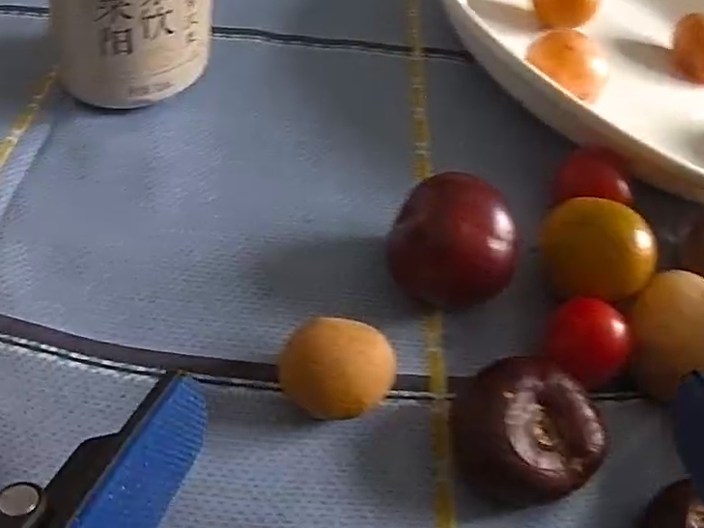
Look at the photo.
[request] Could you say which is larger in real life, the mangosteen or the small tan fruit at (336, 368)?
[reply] The mangosteen
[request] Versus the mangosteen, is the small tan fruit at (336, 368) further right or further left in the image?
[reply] Left
